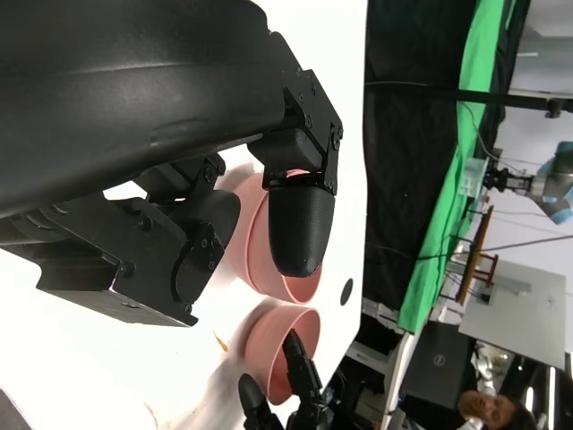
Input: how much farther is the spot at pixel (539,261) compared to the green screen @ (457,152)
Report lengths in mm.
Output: 1144
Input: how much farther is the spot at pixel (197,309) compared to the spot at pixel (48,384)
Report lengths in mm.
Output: 111
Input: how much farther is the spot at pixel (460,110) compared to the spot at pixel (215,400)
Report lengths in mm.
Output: 383
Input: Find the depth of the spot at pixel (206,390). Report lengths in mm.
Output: 383
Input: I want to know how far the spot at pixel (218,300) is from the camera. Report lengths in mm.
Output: 363
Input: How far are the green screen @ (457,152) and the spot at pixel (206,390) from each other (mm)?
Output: 763
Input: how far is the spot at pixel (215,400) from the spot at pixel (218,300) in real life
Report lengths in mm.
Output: 134
